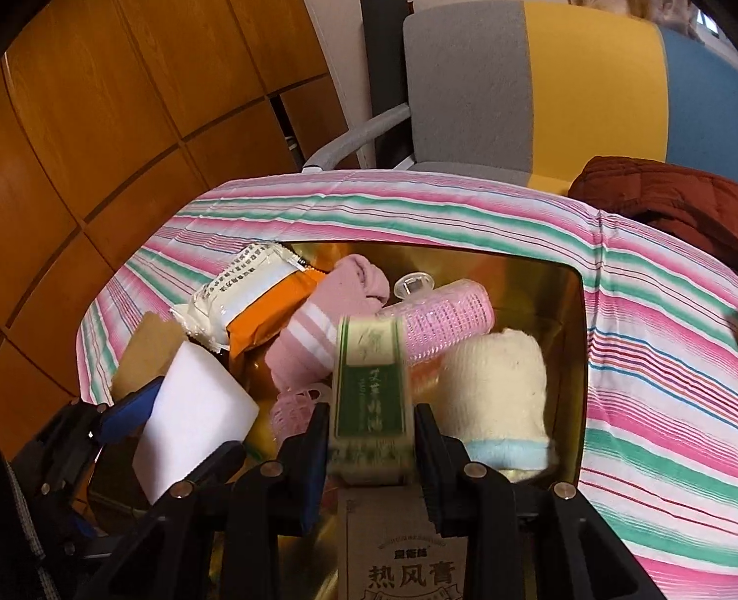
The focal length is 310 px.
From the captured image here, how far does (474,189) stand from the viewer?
12.93 inches

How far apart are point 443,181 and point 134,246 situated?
2.750 feet

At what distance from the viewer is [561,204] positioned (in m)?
0.278

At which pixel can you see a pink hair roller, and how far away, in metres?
[445,316], 0.169 metres

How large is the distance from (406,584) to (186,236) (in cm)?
61.5

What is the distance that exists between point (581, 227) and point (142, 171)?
3.272 ft

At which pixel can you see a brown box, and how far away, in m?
[400,559], 0.077 m

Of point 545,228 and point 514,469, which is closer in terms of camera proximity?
point 514,469

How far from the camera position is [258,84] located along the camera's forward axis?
86.1cm

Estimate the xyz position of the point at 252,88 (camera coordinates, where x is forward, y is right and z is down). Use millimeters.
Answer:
(849, -414, -778)

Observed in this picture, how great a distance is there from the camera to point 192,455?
111mm

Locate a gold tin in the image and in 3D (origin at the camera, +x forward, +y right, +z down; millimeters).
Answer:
(578,330), at (130, 107, 13)

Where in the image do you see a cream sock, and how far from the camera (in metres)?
(495, 385), 0.121 metres

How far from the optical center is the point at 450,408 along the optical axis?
12.4 centimetres

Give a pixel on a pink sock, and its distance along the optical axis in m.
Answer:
[322,321], 0.181 m

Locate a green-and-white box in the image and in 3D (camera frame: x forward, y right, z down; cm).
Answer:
(372, 394), at (10.3, 0.1, 3.3)

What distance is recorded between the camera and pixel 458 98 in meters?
0.706

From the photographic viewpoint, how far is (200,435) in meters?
0.114

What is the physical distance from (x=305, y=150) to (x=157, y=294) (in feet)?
3.163

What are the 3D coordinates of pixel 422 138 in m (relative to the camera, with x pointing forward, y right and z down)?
(0.857, 0.165, -0.511)

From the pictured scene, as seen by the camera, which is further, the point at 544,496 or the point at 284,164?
the point at 284,164

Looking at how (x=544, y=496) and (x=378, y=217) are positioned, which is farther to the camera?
(x=378, y=217)

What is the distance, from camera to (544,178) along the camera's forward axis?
0.680 meters
